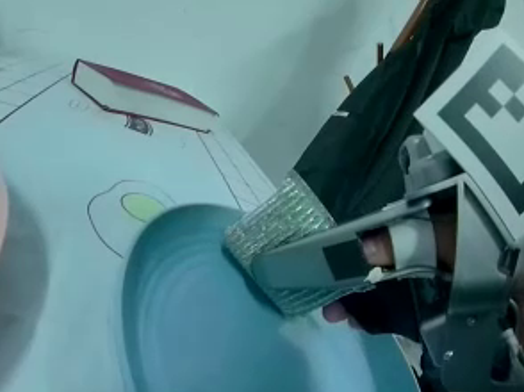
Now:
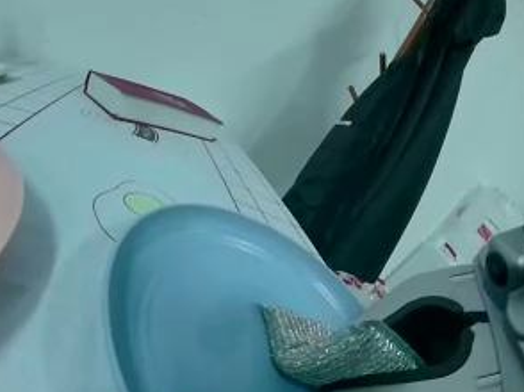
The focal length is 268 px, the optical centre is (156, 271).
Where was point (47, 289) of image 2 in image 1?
[41, 316]
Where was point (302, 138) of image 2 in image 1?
[296, 128]
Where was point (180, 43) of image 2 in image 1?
[171, 31]
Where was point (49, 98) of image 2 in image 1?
[34, 90]
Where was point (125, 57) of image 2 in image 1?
[114, 46]
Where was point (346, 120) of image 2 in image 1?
[343, 111]
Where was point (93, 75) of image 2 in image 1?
[81, 64]
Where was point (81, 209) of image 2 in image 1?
[74, 215]
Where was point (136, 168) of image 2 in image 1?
[131, 164]
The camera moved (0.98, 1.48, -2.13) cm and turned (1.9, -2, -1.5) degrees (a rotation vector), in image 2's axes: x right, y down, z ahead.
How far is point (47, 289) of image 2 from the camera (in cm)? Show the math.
Match in image 1: (41, 316)
Lens distortion: too large to triangulate
Estimated depth ≈ 14.8 cm
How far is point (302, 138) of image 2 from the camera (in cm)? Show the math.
Match in image 1: (296, 128)
Lens distortion: too large to triangulate
Estimated depth ≈ 81.4 cm
